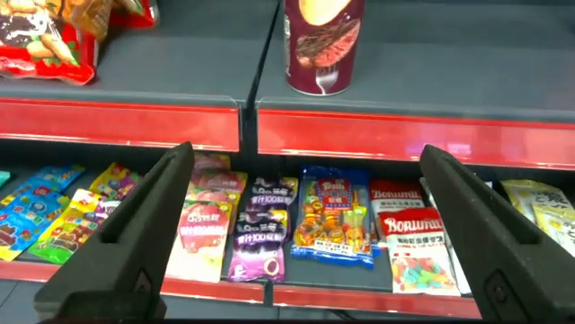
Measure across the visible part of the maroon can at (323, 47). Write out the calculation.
True span ≈ 6.1 cm
Endpoints: (285, 47), (356, 47)
Span in pixels = 356 - 285 = 71 px
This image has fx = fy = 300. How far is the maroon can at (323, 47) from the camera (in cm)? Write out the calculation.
Distance from the camera = focal length · true span / span in pixels = 300 · 6.1 / 71 = 25.8 cm
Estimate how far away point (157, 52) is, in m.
0.336
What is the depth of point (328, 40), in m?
0.236
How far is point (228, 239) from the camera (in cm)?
61.4
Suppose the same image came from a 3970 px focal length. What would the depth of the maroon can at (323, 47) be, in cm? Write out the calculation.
Distance from the camera = focal length · true span / span in pixels = 3970 · 6.1 / 71 = 341.1 cm
